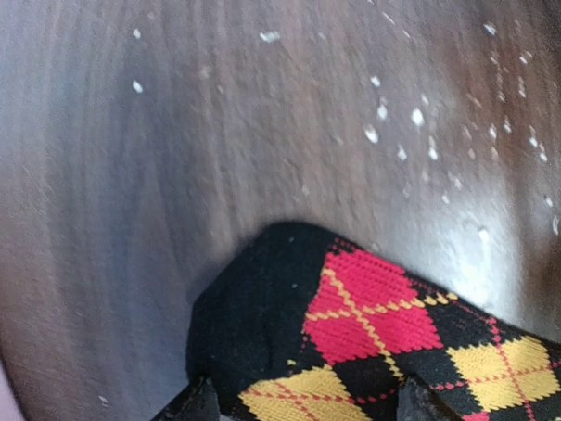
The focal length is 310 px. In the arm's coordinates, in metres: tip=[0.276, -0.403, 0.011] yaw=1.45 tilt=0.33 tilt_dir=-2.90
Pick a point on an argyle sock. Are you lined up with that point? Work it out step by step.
Argyle sock: pixel (312, 331)
Going straight down, the gripper lands at: (308, 393)
Offset right in the picture: about 0.000 m
Offset up in the picture: about 0.023 m
Picture right, in the arm's axes = (cos(yaw), sin(yaw)) = (cos(1.45), sin(1.45)) = (0.121, 0.993)
Picture up, in the arm's axes = (-sin(yaw), cos(yaw)) = (-0.993, 0.121)
Move = offset right * picture right + offset up * picture up = 0.000 * (0.121, 0.993) + 0.023 * (-0.993, 0.121) = (-0.023, 0.003) m
New position = tip + move = (0.276, -0.403) + (-0.023, 0.003) = (0.253, -0.400) m
Distance to move = sqrt((-0.023)^2 + 0.003^2) = 0.023 m
Lined up (within 0.02 m)? 0.023 >= 0.02, so no
